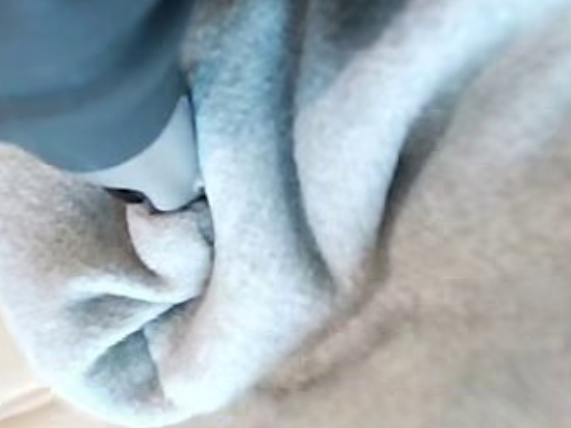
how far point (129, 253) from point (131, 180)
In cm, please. 2.1
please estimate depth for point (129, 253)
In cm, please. 9.8
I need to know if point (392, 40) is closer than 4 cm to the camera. no
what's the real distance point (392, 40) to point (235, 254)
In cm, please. 4.3
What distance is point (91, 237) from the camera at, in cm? 9.6
